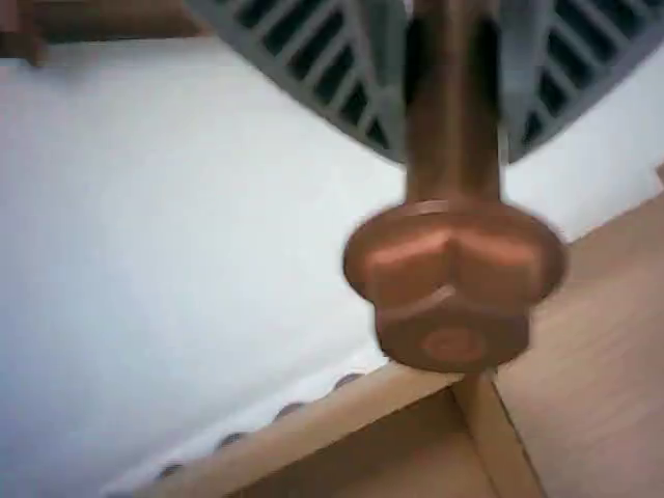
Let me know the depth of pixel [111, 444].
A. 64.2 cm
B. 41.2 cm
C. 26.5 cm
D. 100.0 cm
C
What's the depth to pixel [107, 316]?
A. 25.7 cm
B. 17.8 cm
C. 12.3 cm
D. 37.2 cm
A
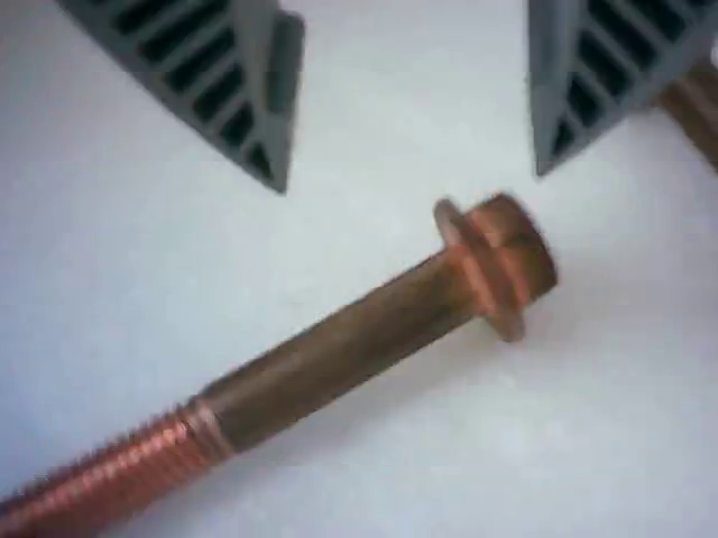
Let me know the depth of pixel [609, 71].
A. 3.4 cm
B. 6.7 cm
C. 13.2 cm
B
